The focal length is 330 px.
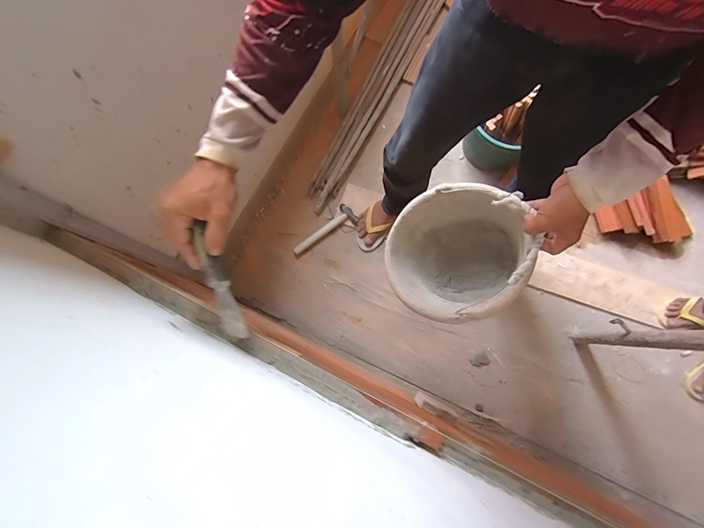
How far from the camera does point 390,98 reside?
50.48 inches

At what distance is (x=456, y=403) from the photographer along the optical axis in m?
1.064

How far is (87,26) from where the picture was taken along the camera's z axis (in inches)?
18.96

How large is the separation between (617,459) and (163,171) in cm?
149.4

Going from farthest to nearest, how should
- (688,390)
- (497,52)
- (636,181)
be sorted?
1. (688,390)
2. (497,52)
3. (636,181)

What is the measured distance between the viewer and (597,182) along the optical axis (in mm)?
398

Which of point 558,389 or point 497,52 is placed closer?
point 497,52

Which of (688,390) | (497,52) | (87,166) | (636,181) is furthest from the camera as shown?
(688,390)

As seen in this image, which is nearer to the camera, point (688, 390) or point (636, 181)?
point (636, 181)

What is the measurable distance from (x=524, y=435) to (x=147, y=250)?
3.850ft

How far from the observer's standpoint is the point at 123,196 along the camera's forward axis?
0.669 metres

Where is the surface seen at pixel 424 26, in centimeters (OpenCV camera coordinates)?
(29.9, -98.2, 136.9)

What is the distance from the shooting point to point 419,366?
1.076 metres

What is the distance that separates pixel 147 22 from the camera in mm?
574

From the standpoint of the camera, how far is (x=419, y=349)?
3.549 feet

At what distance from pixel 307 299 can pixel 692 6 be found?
1.032 m

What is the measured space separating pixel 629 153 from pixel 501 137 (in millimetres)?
833

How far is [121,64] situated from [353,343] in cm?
89.4

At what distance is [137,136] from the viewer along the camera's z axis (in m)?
0.643

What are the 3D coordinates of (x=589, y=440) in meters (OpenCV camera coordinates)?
(0.736, 0.546, 1.023)

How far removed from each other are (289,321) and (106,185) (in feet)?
2.100

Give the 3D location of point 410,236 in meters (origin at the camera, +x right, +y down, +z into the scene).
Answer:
(0.119, -0.055, 0.677)

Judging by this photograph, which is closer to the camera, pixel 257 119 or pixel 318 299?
pixel 257 119
